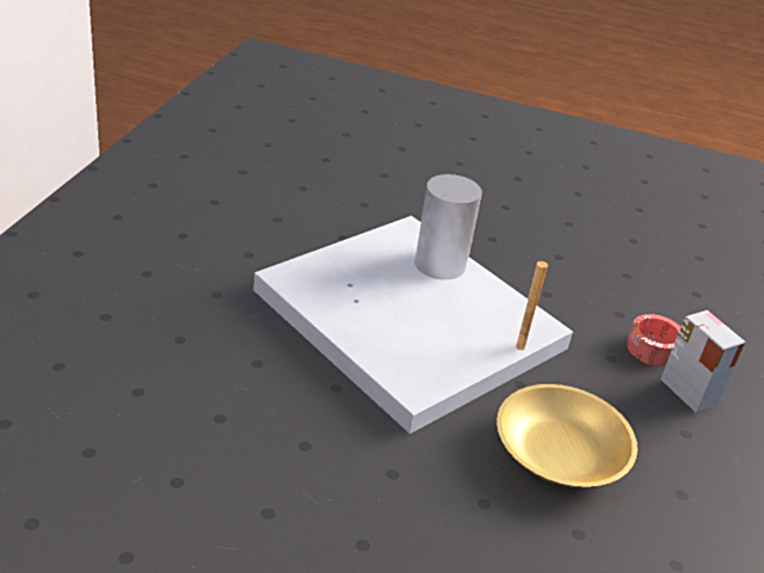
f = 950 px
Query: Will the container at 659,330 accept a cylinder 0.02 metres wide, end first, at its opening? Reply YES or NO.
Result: YES
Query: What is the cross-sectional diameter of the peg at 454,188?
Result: 0.04 metres
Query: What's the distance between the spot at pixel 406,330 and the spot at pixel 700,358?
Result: 0.20 metres
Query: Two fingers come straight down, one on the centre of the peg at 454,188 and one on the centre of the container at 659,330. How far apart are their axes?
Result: 0.17 metres
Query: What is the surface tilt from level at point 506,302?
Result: 0°
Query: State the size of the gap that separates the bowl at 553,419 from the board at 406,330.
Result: 0.02 metres
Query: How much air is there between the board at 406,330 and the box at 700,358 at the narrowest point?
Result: 0.07 metres
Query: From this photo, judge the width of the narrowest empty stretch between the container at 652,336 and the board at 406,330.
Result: 0.05 metres
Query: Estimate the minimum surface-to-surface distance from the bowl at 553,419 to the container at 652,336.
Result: 0.08 metres
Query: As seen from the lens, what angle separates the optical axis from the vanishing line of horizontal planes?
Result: 36°
